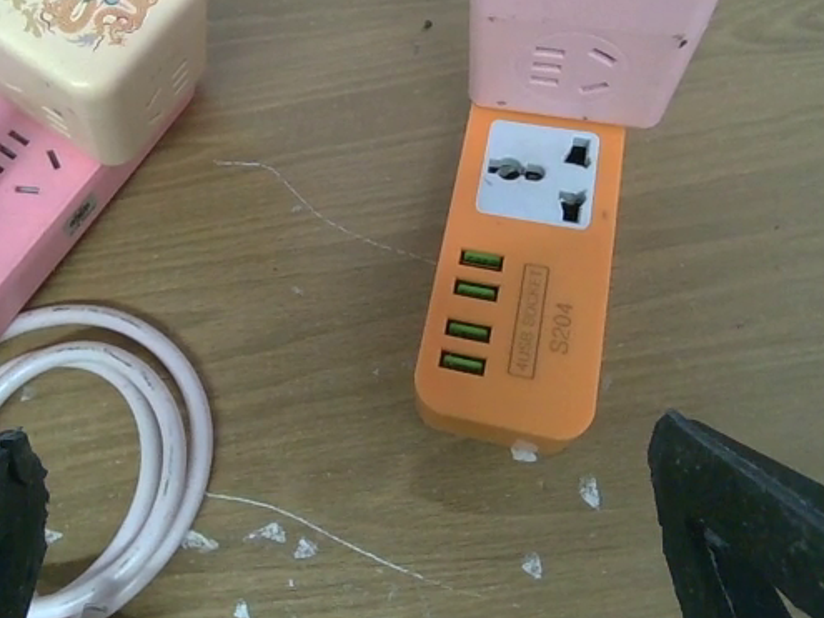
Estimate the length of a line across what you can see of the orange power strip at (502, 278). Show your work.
Real span ~ 4.8 cm
Edge pixels: (439, 270), (608, 294)
Apparent span = sqrt((608 - 439)**2 + (294 - 270)**2) = 171 px
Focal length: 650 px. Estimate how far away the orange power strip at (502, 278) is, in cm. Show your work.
Depth = focal length * real span / apparent span = 650 * 4.8 / 171 = 18.2 cm
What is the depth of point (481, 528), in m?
0.191
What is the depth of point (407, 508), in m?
0.196
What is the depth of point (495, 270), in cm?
18.9
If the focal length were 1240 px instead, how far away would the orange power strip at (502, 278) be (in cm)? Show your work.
Depth = focal length * real span / apparent span = 1240 * 4.8 / 171 = 34.8 cm
